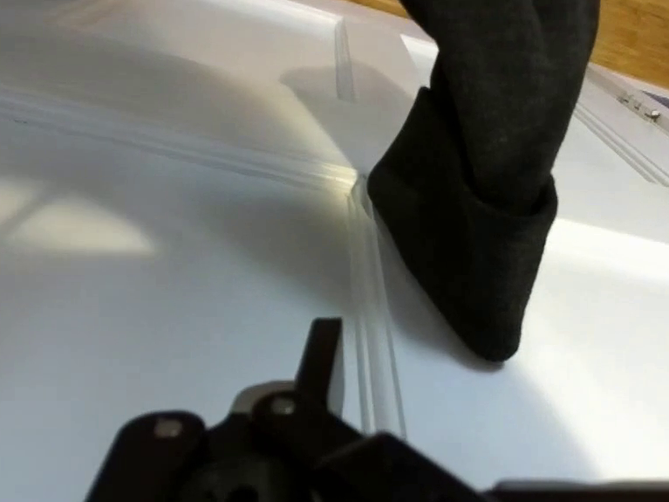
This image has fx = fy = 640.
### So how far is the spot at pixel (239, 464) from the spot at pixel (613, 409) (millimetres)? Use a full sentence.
In the real scene, the spot at pixel (239, 464) and the spot at pixel (613, 409) are separated by 250 millimetres, point to point.

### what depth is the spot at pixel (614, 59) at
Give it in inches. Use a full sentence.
The range from the camera to the spot at pixel (614, 59) is 54.1 inches.

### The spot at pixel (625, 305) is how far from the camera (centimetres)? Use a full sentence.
In this image, the depth of the spot at pixel (625, 305) is roughly 41.0 centimetres.

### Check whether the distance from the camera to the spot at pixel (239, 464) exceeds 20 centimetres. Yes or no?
no

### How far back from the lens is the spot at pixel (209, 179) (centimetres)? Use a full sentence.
Measured from the camera, the spot at pixel (209, 179) is 43.5 centimetres away.

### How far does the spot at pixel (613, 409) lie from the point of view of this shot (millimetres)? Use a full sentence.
From the viewpoint of this photo, the spot at pixel (613, 409) is 304 millimetres away.

